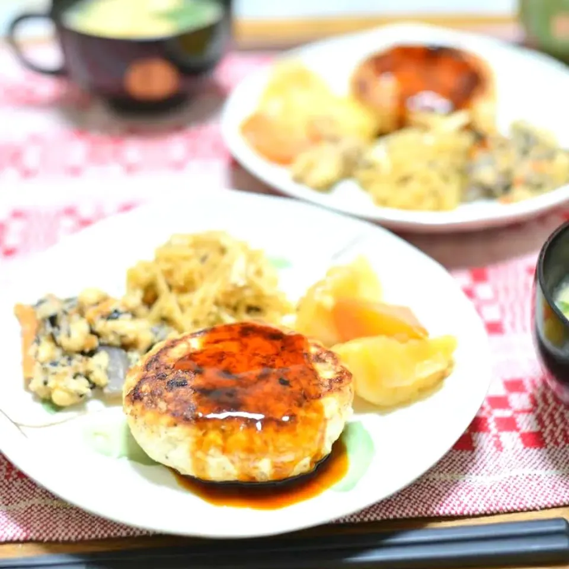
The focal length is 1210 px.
1. Quick one: the tofu hamburger patty at (239, 402) nearer the lens than the ceramic mug handle at (19, 50)? Return JSON.
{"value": true}
2. The ceramic mug handle at (19, 50) and the tofu hamburger patty at (239, 402): distance? (Unit: inches) Return JSON.
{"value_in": 17.1}
3. Tell me the distance between the point at (111, 484) and the point at (462, 130). (Unit: inches) Return JSON.
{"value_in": 15.1}
